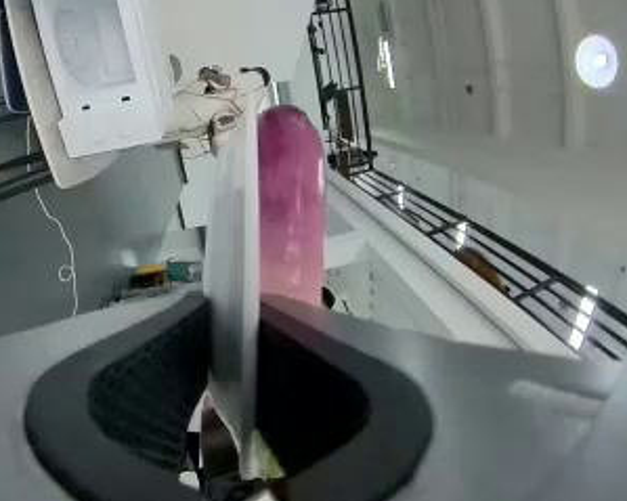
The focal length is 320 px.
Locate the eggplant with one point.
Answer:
(290, 198)

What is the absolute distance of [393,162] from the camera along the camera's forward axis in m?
6.219

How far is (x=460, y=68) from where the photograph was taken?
490.2 centimetres

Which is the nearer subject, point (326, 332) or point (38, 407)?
point (38, 407)

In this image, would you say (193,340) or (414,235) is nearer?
(193,340)

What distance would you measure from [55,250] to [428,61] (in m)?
6.488

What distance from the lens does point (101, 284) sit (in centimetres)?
215.9

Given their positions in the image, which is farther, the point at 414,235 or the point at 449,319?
the point at 414,235

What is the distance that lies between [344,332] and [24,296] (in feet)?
6.089

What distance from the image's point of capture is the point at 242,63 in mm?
3033

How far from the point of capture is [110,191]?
7.720 feet

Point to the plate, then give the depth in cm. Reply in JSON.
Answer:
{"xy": [229, 242], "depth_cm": 10.4}

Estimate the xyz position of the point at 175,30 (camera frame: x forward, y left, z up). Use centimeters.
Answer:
(256.5, 140.5, 230.1)

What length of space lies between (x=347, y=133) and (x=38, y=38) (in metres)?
5.432

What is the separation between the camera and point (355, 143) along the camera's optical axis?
5.607 metres

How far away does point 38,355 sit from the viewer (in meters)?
0.061

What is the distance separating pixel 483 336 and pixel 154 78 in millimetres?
2476

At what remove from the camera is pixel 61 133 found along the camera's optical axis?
0.539m

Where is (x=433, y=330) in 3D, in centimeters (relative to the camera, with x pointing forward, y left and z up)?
(258.3, -91.8, -63.1)
